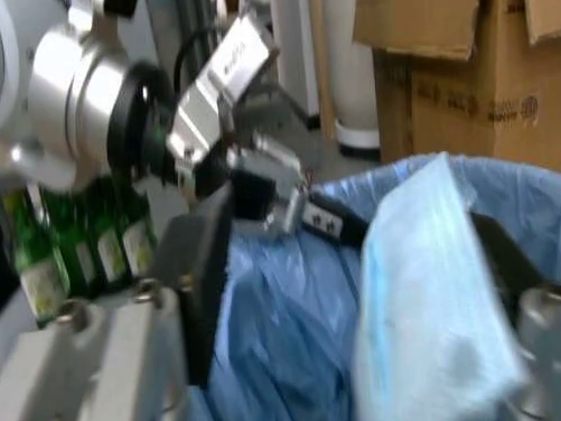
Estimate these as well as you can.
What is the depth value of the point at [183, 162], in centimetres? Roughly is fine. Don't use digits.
Twenty-four centimetres

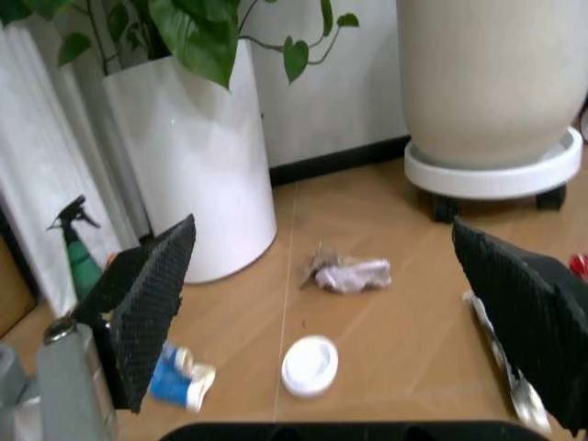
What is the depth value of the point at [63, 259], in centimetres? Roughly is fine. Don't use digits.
Eighty-one centimetres

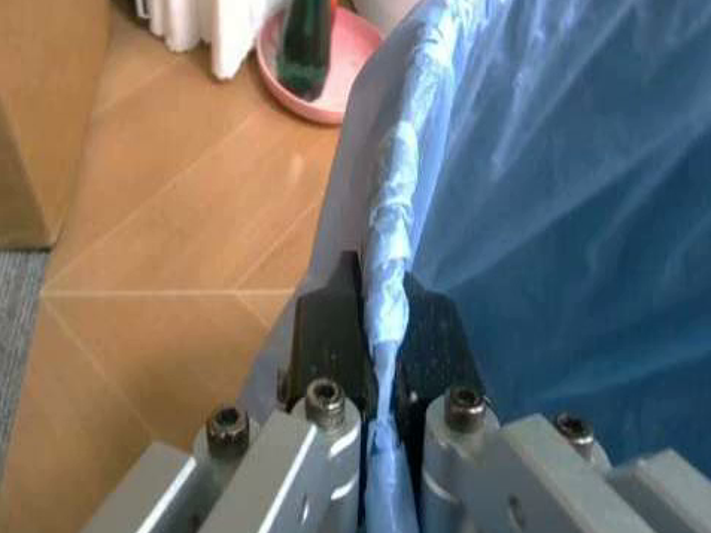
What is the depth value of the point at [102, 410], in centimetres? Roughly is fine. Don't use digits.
Forty-four centimetres

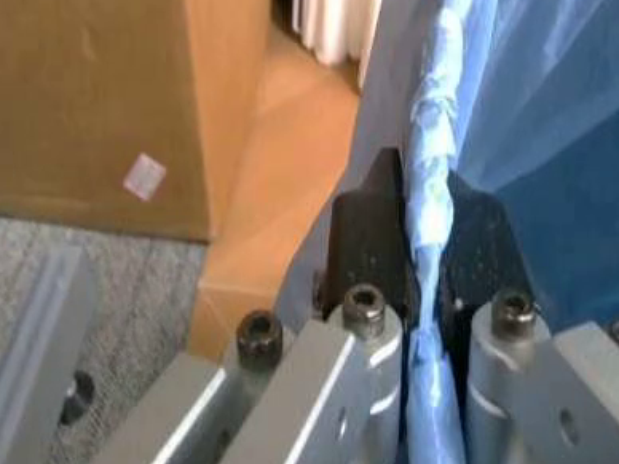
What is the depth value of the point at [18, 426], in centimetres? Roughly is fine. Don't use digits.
Forty-one centimetres

